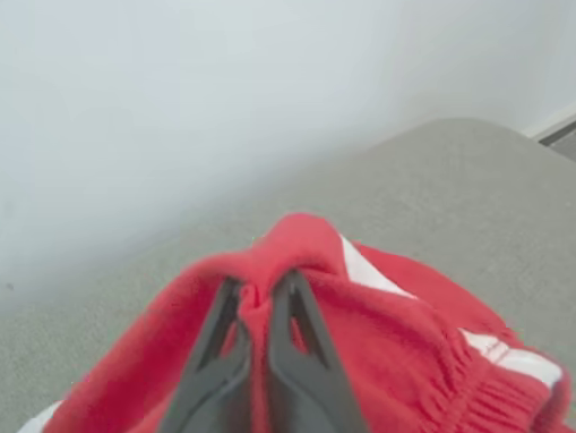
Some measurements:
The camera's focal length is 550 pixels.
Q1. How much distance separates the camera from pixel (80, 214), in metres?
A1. Pixel (80, 214) has a depth from the camera of 0.512 metres.

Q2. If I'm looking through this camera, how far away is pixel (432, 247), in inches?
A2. Pixel (432, 247) is at a depth of 17.4 inches.

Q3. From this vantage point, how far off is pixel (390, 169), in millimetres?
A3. Seen from the camera, pixel (390, 169) lies at a depth of 529 millimetres.

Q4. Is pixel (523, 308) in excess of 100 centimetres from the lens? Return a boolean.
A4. False

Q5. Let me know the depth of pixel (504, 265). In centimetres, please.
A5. From where the picture was taken, pixel (504, 265) is about 43.5 centimetres away.

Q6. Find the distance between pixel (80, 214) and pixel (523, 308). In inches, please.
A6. In the real scene, pixel (80, 214) and pixel (523, 308) are separated by 15.4 inches, point to point.

